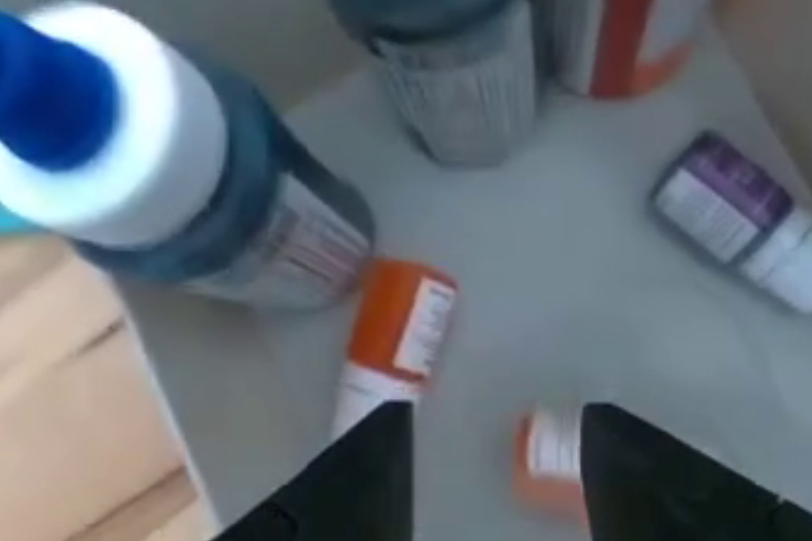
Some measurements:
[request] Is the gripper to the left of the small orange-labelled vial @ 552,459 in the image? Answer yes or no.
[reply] Yes
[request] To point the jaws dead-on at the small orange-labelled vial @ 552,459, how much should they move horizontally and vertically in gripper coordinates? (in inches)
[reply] Right: 0.6 in, down: 1.1 in
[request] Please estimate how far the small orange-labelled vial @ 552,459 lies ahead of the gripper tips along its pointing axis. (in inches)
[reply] ~1.8 in
